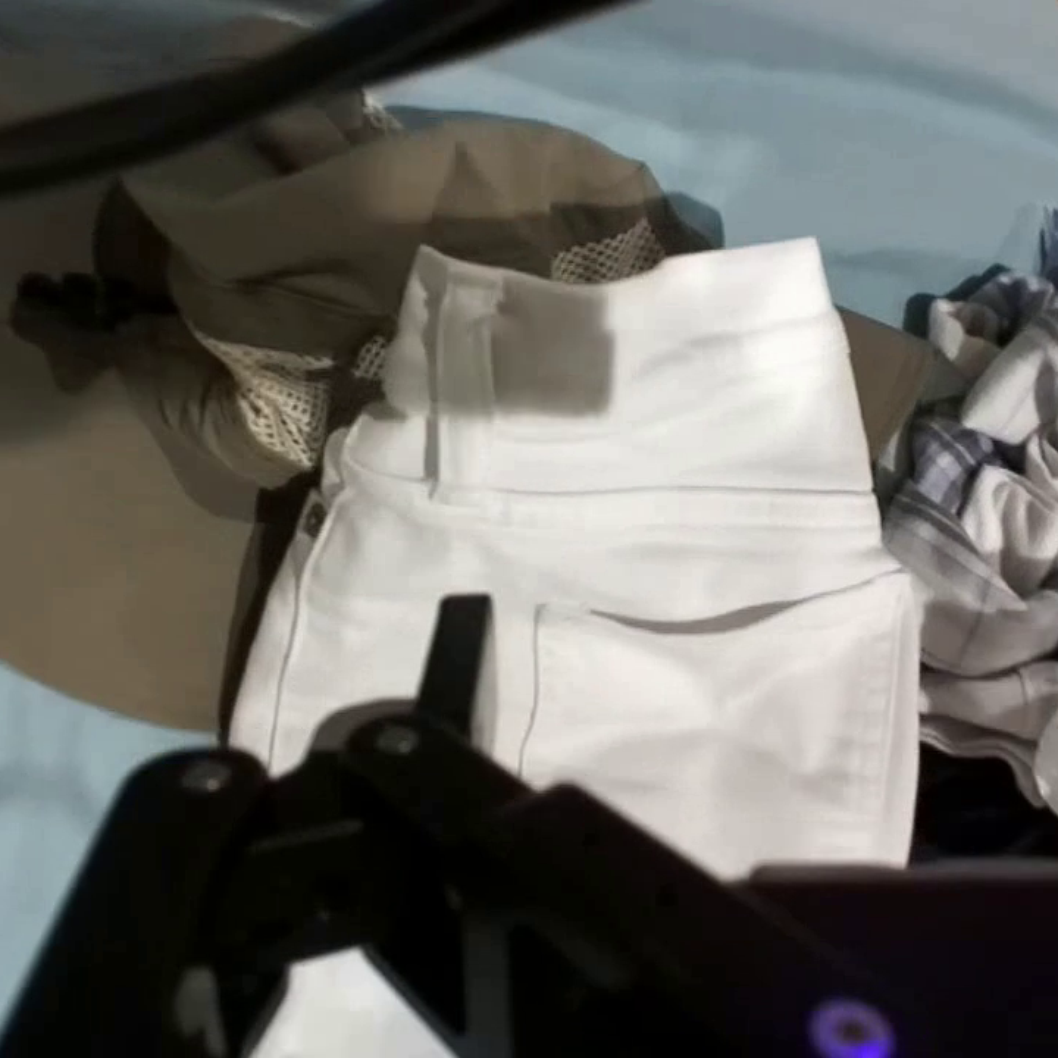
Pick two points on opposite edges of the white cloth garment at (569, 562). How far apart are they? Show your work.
Real span ≈ 19.4 cm
Edge pixels: (279, 570), (888, 554)
Apparent span = sqrt((888 - 279)^2 + (570 - 554)^2) = 609 px
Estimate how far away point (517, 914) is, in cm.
9.0
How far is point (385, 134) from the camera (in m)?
0.309
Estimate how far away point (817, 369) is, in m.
0.327
